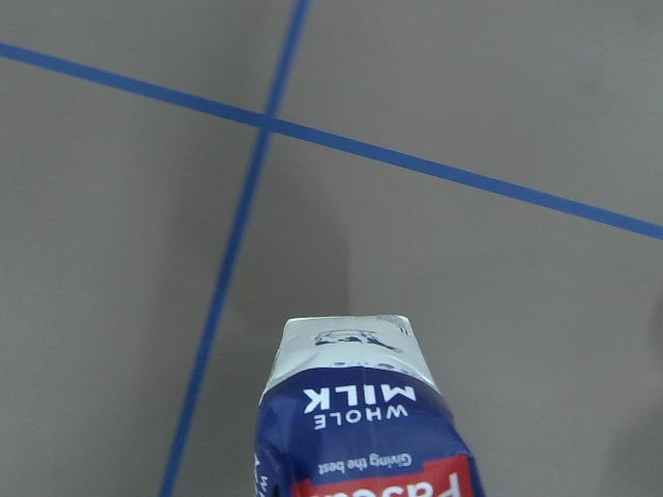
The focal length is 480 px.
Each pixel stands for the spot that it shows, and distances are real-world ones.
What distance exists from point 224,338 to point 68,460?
16.0 cm

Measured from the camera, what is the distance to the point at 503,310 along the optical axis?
0.366 meters

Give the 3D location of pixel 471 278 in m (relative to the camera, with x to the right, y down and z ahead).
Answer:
(0.106, 0.020, 0.364)

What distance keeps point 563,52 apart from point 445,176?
12.3 centimetres

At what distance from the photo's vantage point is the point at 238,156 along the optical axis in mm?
358

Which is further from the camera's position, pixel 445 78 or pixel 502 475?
pixel 502 475

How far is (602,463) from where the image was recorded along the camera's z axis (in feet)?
1.236

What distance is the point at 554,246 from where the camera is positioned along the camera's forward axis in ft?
1.187

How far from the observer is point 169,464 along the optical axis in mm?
380

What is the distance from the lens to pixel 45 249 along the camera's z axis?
1.197 feet

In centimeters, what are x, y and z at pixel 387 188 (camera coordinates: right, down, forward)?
(4.2, -4.7, 35.9)

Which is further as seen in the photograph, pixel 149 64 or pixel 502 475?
pixel 502 475

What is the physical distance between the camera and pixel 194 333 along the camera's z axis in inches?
14.55

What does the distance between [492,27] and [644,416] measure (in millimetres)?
319

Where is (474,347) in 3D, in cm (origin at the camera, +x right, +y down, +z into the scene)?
(10.9, 7.4, 36.9)

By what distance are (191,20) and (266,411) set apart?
29.5cm

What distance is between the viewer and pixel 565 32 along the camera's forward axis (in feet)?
1.142

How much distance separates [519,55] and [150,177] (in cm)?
28.5

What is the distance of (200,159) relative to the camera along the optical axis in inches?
14.10

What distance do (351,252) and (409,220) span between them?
50 millimetres
